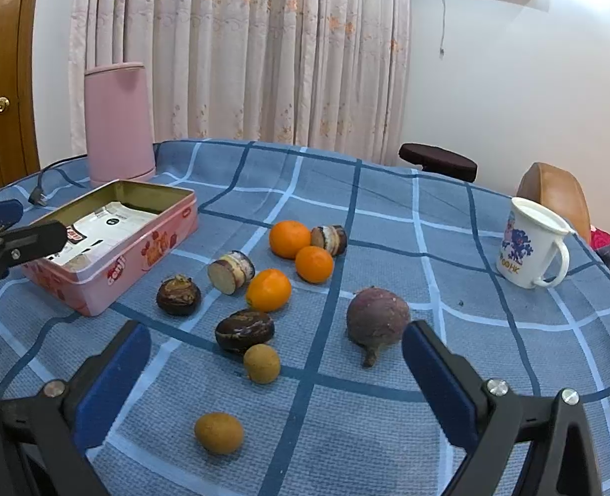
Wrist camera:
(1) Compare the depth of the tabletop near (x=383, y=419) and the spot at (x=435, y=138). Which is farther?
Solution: spot at (x=435, y=138)
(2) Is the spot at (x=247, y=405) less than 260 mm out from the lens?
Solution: yes
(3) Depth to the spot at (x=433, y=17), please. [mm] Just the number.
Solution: 1889
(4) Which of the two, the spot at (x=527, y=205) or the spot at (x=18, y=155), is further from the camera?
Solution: spot at (x=18, y=155)
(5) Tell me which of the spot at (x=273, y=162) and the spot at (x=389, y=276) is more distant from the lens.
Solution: spot at (x=273, y=162)
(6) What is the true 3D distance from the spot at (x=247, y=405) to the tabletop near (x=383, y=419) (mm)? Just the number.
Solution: 93
